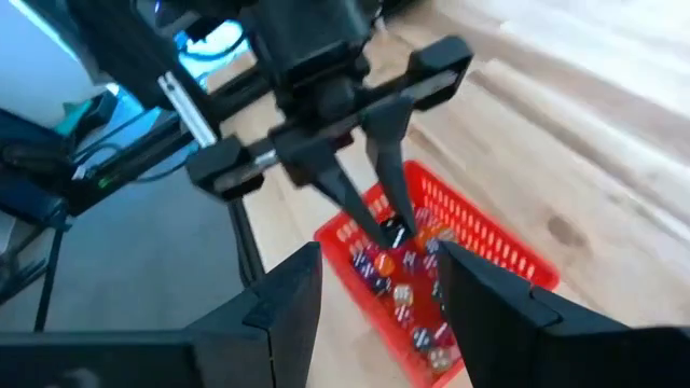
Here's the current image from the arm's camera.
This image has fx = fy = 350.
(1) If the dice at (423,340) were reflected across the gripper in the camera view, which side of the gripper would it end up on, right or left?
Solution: Left
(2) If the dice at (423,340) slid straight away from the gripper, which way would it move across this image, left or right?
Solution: Right
